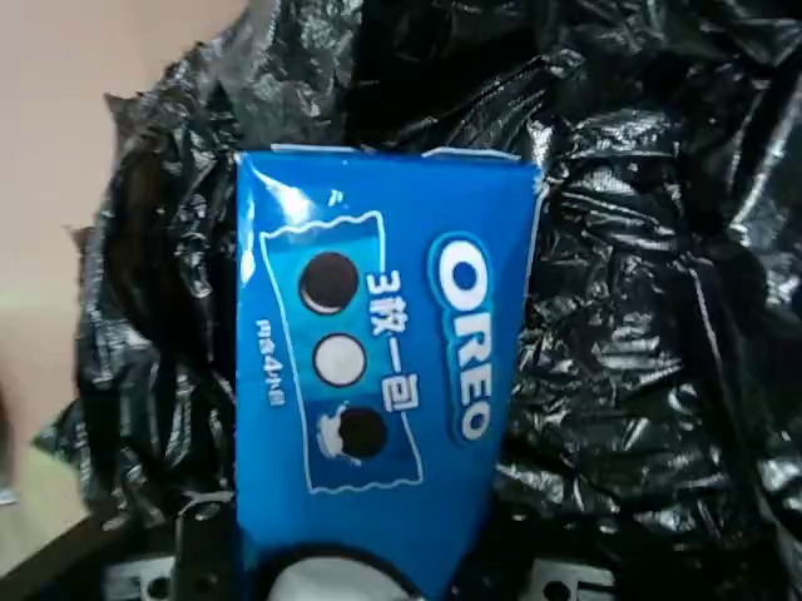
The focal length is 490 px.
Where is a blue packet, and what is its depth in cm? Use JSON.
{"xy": [385, 263], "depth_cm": 8.5}
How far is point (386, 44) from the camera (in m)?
0.16
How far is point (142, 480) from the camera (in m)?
0.24
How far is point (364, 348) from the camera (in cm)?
8.8
